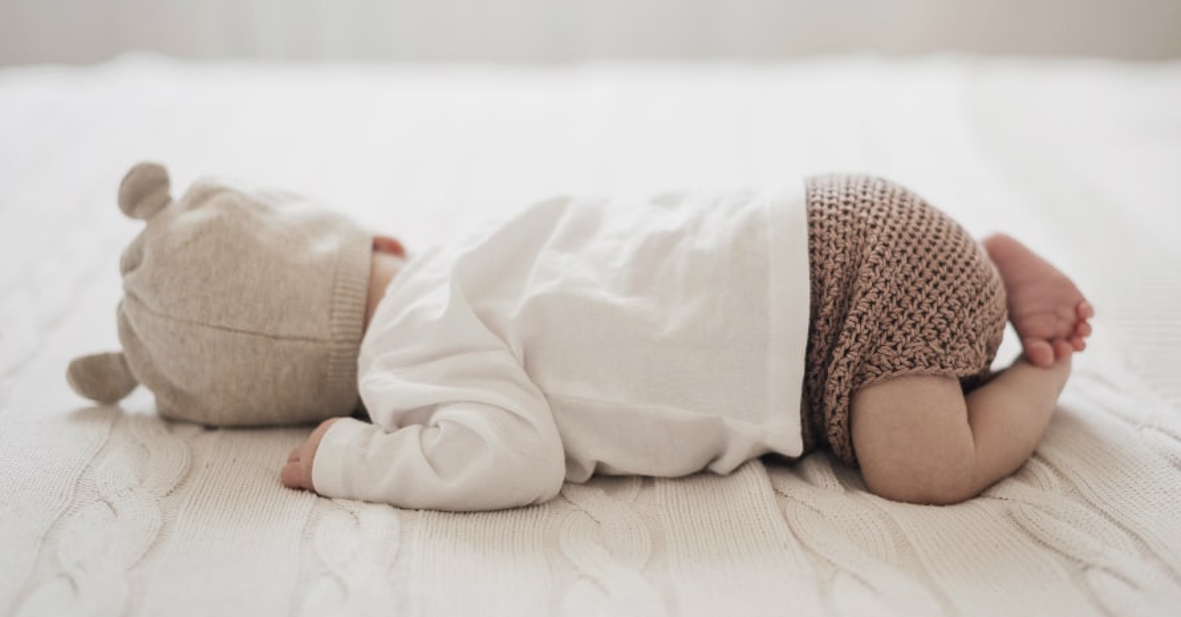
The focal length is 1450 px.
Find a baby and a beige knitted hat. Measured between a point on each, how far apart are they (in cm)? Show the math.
Baby: pixel (593, 339), depth ≈ 66.6 cm
Beige knitted hat: pixel (235, 307), depth ≈ 69.6 cm
Gap across the image ≈ 17.2 cm
Depth gap = 69.6 - 66.6 = 3.0 cm
Distance = √(gap across the image² + depth gap²) = √(17.2² + 3.0²) = 17.5 cm
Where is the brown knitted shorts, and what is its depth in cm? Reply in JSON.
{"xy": [889, 300], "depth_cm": 65.2}
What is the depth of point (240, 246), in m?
0.707
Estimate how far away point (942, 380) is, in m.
0.654
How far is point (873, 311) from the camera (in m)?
0.650
